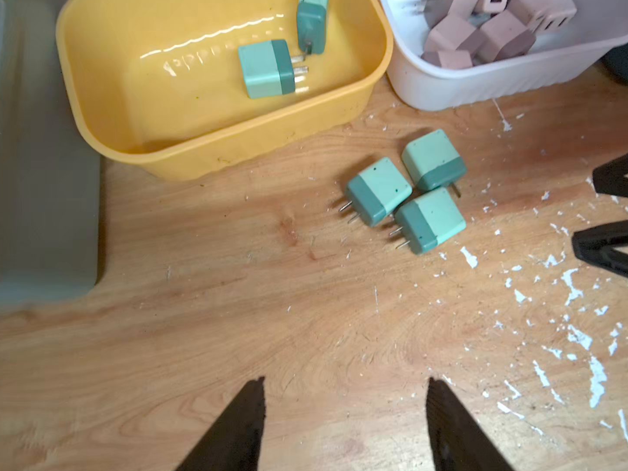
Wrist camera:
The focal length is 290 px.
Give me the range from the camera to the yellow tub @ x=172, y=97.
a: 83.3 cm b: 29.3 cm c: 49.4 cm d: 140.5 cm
b

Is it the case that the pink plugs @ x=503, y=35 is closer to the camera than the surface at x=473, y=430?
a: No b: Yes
a

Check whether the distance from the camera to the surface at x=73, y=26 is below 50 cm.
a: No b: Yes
b

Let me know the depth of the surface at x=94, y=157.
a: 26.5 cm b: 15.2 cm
a

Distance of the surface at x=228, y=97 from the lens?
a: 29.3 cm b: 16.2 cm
a

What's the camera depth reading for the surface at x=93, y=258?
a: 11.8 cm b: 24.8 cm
b

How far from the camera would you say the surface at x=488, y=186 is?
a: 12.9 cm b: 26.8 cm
b

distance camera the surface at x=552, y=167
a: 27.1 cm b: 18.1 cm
a

